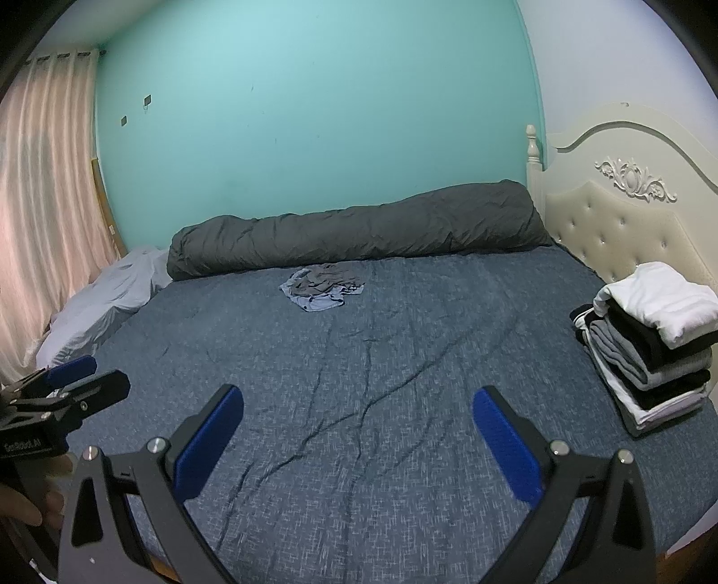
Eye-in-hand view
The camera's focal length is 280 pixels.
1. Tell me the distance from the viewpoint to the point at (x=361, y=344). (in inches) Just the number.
28.0
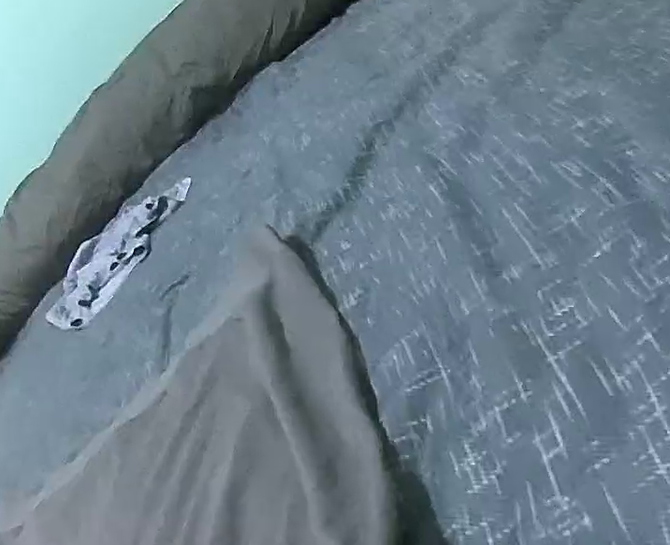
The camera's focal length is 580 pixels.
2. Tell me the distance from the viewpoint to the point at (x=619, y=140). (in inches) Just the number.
7.7
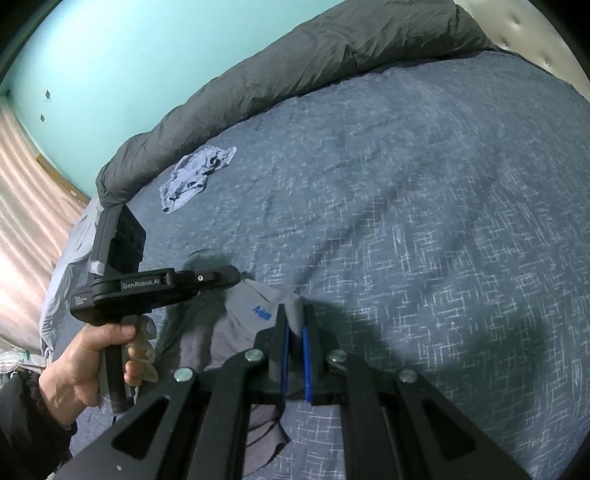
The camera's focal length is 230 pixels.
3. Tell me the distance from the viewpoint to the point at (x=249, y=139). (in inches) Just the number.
19.0
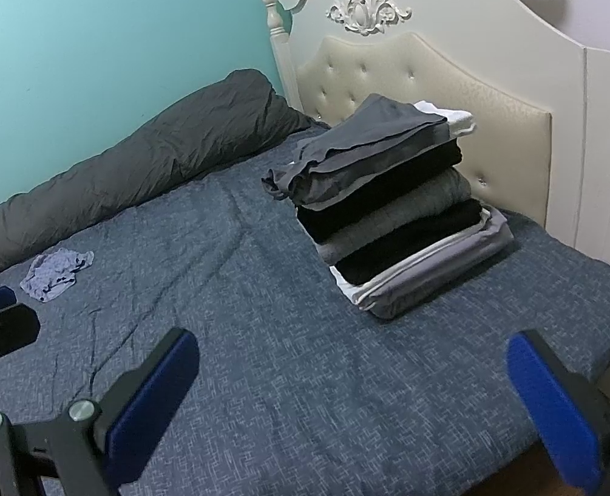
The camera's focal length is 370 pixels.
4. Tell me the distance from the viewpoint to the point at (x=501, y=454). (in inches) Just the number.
13.0
